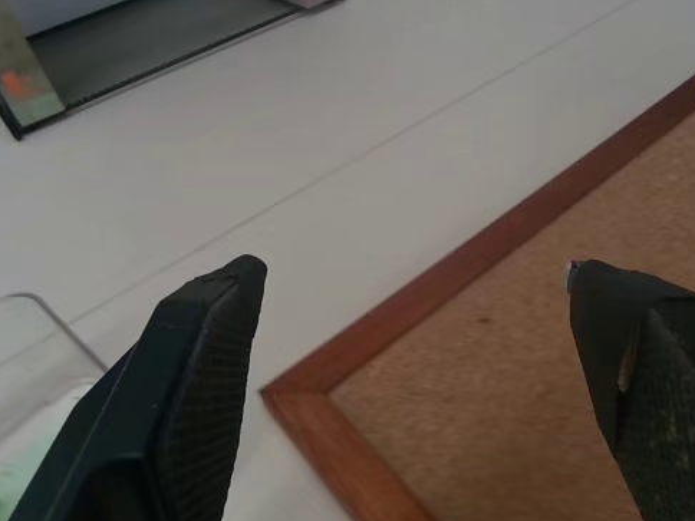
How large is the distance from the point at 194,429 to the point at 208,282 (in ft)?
0.084

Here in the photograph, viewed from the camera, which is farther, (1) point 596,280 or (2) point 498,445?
(2) point 498,445

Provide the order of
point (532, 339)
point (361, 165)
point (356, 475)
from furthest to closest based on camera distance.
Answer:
point (361, 165) > point (532, 339) > point (356, 475)

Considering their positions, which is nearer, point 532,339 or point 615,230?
point 532,339

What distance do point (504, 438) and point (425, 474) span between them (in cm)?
2.9

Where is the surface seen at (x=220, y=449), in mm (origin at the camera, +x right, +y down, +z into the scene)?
(-17, 26, 79)

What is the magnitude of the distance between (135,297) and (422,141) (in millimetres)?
182

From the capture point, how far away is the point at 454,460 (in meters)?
0.186

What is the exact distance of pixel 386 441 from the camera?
0.195m

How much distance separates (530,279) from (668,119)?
5.36 inches

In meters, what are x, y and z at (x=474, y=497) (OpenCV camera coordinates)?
(0.039, 0.074, 0.177)

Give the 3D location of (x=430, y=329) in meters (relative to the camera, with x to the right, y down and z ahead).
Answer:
(0.033, 0.027, 0.224)

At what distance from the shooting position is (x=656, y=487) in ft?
0.239

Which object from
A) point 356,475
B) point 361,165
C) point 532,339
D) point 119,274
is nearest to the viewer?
point 356,475

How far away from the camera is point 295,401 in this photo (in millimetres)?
210

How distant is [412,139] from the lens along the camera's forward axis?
1.110 ft

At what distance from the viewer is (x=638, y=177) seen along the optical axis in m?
0.264

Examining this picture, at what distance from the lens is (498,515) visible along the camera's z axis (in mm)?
172

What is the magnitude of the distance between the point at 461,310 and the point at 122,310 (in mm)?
162

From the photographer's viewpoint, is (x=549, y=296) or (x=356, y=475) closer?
(x=356, y=475)

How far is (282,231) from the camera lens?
0.299 m

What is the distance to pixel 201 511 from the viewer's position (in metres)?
0.073
